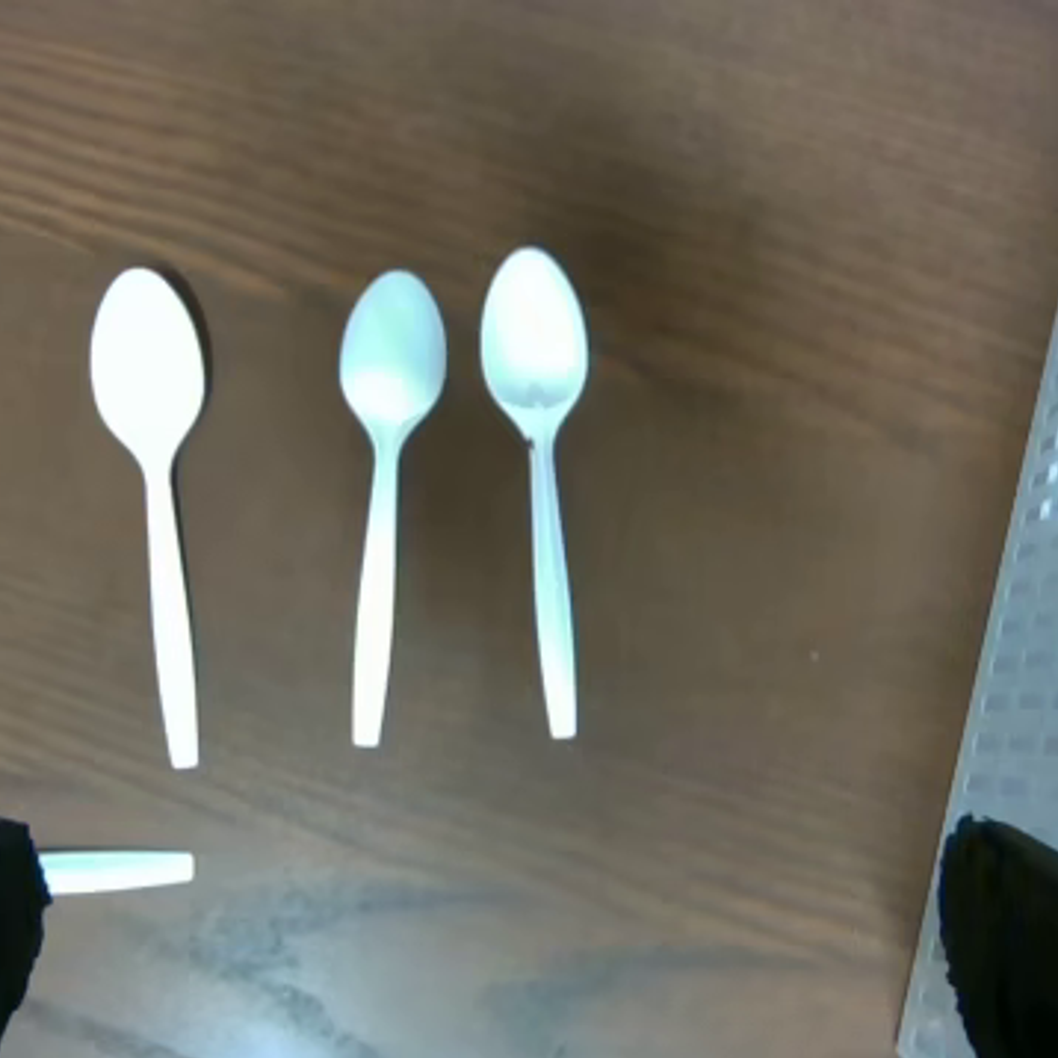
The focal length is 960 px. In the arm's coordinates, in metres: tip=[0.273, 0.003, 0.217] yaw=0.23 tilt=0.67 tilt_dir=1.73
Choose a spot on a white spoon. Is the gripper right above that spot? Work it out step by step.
White spoon: at (149, 353)
Where the gripper would land: (431, 780)
Error right in the image ≈ -0.101 m
Error up in the image ≈ 0.143 m
Image right, in the arm's axes = (cos(yaw), sin(yaw)) = (cos(0.23), sin(0.23)) = (0.974, 0.228)
Image up, in the arm's axes = (-sin(yaw), cos(yaw)) = (-0.228, 0.974)
Move = error right × image right + error up × image up = -0.101 × (0.974, 0.228) + 0.143 × (-0.228, 0.974) = (-0.131, 0.116) m
New position = tip + move = (0.273, 0.003) + (-0.131, 0.116) = (0.142, 0.119) m
Distance to move = √((-0.131)² + 0.116²) = 0.175 m
Lined up (within 0.02 m)? 0.175 ≥ 0.02, so no
